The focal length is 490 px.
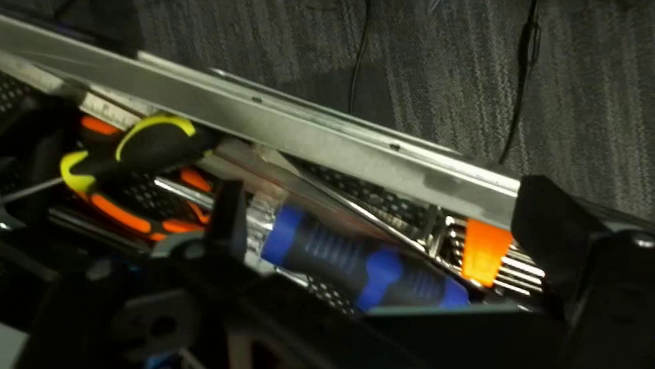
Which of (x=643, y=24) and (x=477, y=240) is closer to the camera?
(x=477, y=240)

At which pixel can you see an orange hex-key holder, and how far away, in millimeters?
(485, 252), 253 millimeters

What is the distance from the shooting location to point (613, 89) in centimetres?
94.9

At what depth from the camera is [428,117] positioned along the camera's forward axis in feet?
3.29

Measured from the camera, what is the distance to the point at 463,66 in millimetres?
978

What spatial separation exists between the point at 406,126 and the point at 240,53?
0.39m

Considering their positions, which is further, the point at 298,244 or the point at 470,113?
the point at 470,113

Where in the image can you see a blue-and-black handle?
(342, 261)

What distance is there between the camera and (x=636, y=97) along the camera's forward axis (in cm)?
94.4

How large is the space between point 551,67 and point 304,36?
49.2cm

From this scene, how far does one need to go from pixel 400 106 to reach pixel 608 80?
0.39m

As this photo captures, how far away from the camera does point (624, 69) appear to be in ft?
3.09

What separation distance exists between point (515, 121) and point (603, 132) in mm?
161

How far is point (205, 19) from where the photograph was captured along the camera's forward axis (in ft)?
3.45

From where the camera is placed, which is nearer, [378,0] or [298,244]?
[298,244]

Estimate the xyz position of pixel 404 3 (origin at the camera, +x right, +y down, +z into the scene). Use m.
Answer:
(0.153, -0.360, 0.979)

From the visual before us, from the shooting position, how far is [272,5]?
102.1cm

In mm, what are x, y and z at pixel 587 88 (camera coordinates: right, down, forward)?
(497, -184, 957)

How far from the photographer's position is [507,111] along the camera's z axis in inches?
38.43
